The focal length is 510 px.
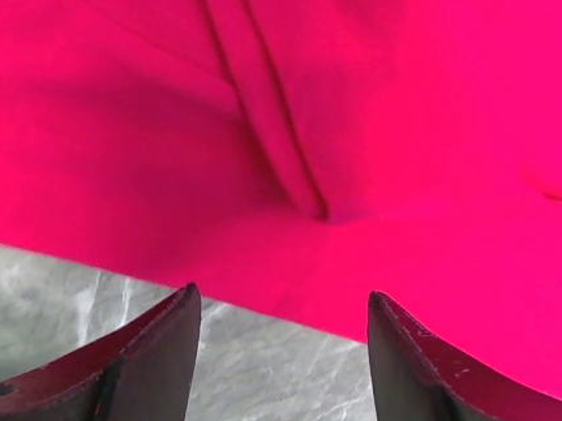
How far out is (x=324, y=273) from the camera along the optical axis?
200 mm

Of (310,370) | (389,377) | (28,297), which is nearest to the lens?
(389,377)

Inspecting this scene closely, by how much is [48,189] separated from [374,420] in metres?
0.209

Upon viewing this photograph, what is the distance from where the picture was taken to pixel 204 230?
17.2cm

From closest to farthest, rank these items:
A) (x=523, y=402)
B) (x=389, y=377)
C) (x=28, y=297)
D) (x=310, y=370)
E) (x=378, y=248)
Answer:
(x=523, y=402) → (x=389, y=377) → (x=28, y=297) → (x=378, y=248) → (x=310, y=370)

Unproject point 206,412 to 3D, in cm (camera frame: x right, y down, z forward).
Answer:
(-3.3, 8.9, 22.1)

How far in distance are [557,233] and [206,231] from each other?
17.5 centimetres

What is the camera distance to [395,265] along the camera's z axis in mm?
213

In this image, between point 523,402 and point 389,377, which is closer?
point 523,402

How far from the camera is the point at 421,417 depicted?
0.080 m

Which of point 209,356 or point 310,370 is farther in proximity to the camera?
point 310,370

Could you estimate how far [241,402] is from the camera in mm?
225

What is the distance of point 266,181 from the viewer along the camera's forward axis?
0.174 metres

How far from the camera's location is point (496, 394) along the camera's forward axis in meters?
0.074

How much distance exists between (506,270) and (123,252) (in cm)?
17.8

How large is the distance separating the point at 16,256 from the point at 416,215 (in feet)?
0.451

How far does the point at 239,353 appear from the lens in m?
0.211

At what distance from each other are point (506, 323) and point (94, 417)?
24.0cm

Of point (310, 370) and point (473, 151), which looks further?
point (310, 370)

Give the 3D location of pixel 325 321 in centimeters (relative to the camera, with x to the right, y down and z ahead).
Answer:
(1.9, 4.7, 21.3)

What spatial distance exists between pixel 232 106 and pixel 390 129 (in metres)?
0.052

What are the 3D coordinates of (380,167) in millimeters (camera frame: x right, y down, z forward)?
(34, -15, 174)

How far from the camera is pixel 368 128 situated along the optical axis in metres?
0.166
